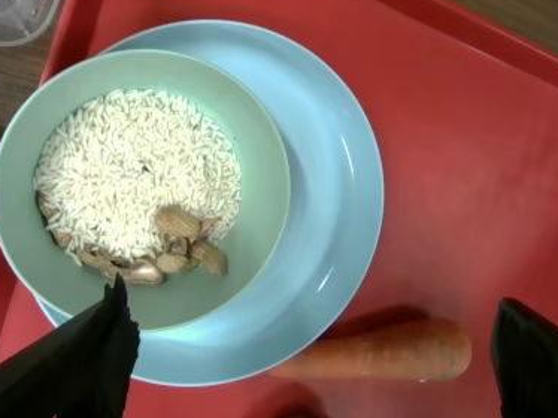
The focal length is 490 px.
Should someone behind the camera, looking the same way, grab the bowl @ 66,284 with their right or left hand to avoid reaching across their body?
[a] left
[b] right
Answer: [a]
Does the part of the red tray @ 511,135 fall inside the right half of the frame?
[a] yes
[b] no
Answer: [a]
